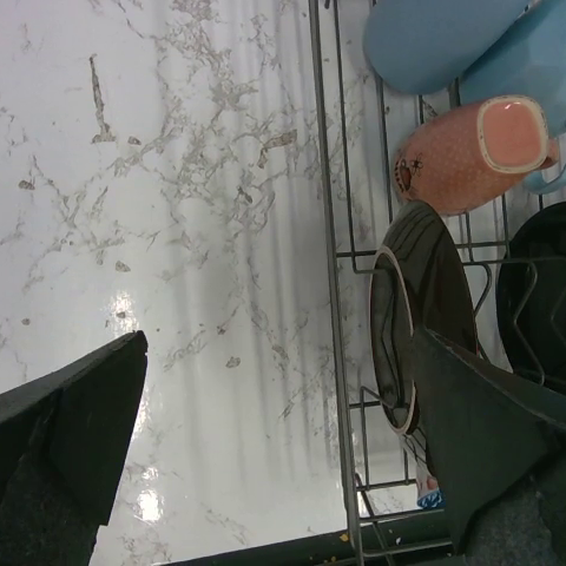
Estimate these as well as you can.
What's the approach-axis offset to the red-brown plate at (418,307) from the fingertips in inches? Along where the gripper points, the separation between its tips and the red-brown plate at (418,307) is 2.2 inches.
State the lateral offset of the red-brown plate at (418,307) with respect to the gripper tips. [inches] The arm's lateral step to align the jaws with the red-brown plate at (418,307) is 2.7 inches right.
